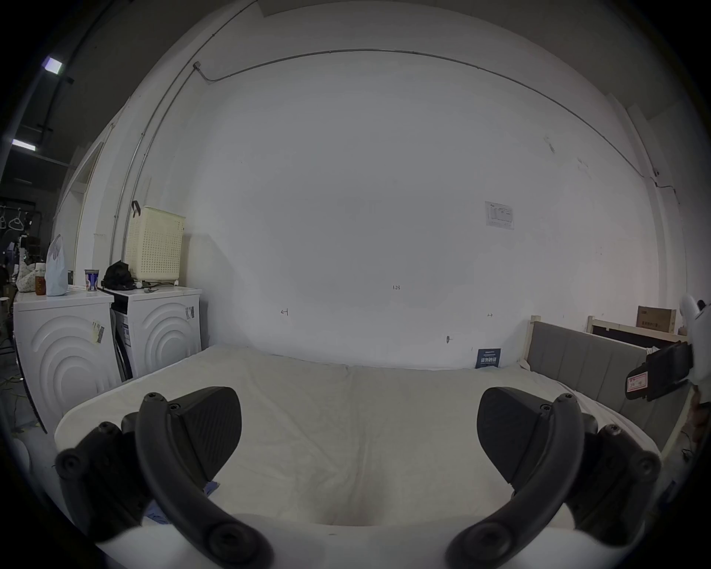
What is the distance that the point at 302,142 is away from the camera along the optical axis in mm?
1199

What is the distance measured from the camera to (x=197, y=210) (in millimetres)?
1272

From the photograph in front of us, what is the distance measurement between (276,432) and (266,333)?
0.80 metres

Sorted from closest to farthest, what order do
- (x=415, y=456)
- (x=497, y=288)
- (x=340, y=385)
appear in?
1. (x=415, y=456)
2. (x=340, y=385)
3. (x=497, y=288)

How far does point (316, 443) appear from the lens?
48.3 cm

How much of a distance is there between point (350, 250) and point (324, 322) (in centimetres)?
43.9

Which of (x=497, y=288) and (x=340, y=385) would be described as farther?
(x=497, y=288)

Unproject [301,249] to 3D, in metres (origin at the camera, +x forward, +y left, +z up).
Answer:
(1.209, 0.321, 0.210)

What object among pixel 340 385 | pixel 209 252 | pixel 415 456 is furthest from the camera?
pixel 209 252

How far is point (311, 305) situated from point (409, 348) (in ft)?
2.04

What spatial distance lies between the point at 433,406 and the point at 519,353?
889 mm

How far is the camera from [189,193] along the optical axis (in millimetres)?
1279

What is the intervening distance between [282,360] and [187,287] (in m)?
0.90

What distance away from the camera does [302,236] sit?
3.964 feet

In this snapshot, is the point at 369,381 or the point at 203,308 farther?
the point at 203,308

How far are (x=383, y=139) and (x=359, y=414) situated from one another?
1.51 metres

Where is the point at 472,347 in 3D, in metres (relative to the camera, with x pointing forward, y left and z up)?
(1.135, -0.717, -0.383)

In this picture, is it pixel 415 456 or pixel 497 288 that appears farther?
pixel 497 288

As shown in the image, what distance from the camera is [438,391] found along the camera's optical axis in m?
0.83

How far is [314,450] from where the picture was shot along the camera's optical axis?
453 millimetres

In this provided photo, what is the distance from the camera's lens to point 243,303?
1.24 metres

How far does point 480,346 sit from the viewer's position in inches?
44.51

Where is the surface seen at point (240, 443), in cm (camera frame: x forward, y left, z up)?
(41.6, 31.9, -43.7)
